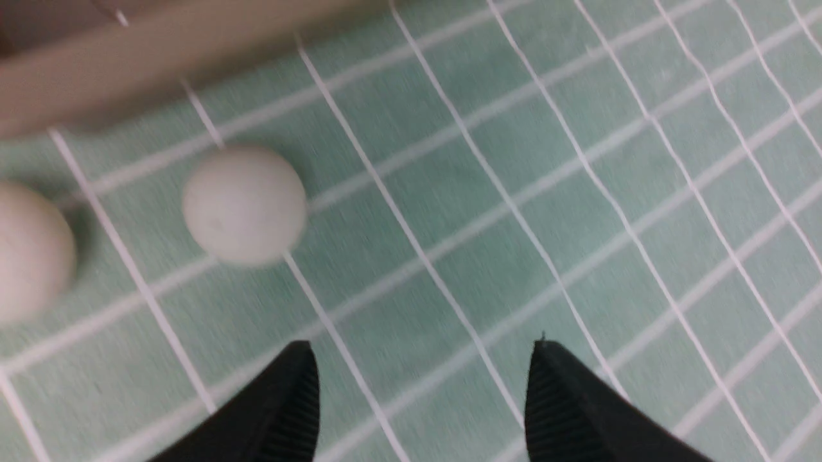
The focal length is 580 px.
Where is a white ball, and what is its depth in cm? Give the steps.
Position in the image: (38, 251)
Endpoints: (38, 194), (38, 314)
Size in pixels = 314 - 194 = 120 px
True size ≈ 3.7 cm
Distance = focal length * true size / size in pixels = 580 * 3.7 / 120 = 17.9 cm
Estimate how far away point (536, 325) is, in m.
0.244
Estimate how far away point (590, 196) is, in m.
0.266
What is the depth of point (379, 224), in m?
0.229
